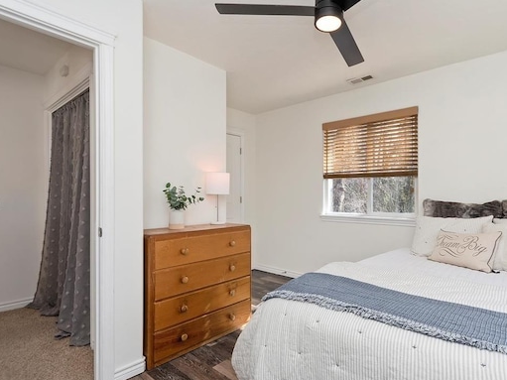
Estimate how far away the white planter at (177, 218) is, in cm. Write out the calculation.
Edge pixels: (176, 209), (176, 229)
True size ≈ 16.2 cm
Size in the image = 229 − 209 = 20 px
Focal length ≈ 300 px
Distance from the camera = focal length × true size ÷ size in the image = 300 × 16.2 ÷ 20 = 243.0 cm
